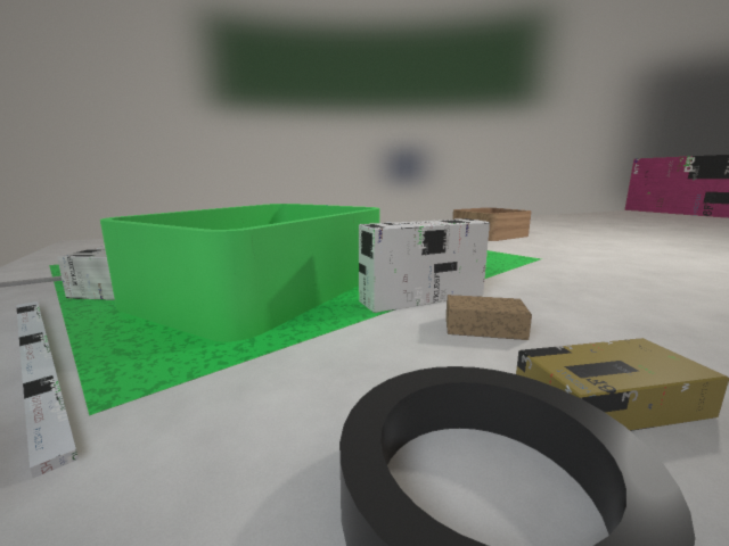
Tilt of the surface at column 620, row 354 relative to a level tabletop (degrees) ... 0°
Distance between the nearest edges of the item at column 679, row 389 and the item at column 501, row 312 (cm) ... 5 cm
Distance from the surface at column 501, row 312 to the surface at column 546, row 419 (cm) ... 11 cm
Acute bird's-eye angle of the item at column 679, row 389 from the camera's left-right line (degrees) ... 11°
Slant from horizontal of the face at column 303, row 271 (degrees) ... 90°
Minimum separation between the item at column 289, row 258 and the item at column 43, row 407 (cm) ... 5 cm
